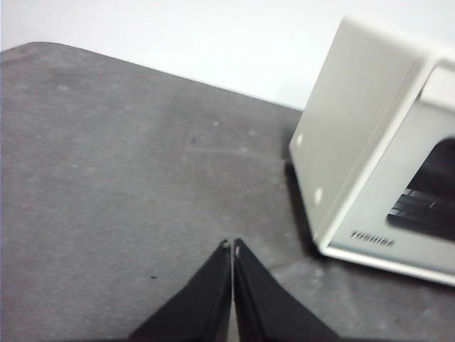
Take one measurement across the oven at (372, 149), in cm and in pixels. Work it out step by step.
Actual size ≈ 21.9 cm
Edge pixels: (372, 25), (372, 266)
Size in the image = 266 - 25 = 241 px
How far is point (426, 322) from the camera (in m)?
0.288
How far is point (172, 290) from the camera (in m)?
0.244
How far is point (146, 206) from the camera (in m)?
0.313
